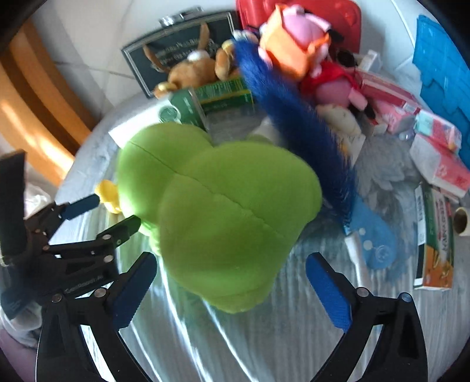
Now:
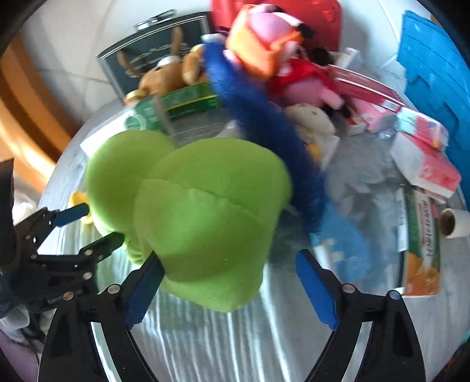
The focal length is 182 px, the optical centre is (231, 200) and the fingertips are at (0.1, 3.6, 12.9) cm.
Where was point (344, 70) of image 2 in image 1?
[368, 73]
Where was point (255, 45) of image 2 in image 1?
[290, 46]
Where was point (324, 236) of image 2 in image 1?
[353, 228]
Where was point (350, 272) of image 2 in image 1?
[378, 260]
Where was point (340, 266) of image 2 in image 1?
[369, 255]
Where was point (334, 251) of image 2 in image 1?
[364, 240]
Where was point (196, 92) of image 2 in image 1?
[229, 88]
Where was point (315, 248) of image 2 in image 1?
[345, 239]
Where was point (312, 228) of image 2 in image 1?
[342, 220]
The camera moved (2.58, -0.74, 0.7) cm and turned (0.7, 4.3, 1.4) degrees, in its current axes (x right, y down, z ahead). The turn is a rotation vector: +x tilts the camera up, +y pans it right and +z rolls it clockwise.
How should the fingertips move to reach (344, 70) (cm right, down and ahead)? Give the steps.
In image 1: (368, 73)
Lens distortion: too large to triangulate
Estimated depth: about 16.2 cm
Right of the camera: about 15.3 cm
Down from the camera: about -17.6 cm
From the fingertips = (right, down, depth) - fingertips = (15.3, -17.6, 16.2) - (0.1, 3.6, 12.9) = (15.2, -21.2, 3.3) cm
Between the fingers? no
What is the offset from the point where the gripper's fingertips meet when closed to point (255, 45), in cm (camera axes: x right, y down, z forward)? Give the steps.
In image 1: (290, 46)
Lens distortion: too large to triangulate
Estimated depth: about 13.9 cm
Right of the camera: about 2.5 cm
Down from the camera: about -16.5 cm
From the fingertips = (right, down, depth) - fingertips = (2.5, -16.5, 13.9) - (0.1, 3.6, 12.9) = (2.4, -20.1, 1.0) cm
Between the fingers? no
